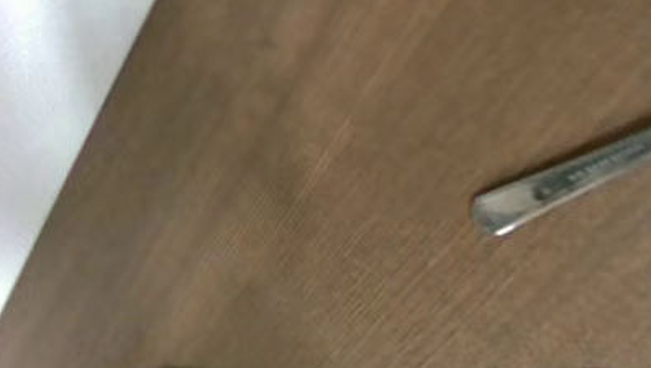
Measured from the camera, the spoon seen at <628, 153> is 0.21 metres away.
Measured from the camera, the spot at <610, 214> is 0.22 metres away.
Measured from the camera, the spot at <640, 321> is 0.21 metres away.
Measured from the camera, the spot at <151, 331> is 0.35 metres away.
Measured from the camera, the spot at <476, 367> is 0.25 metres away.
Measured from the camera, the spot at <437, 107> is 0.25 metres away.
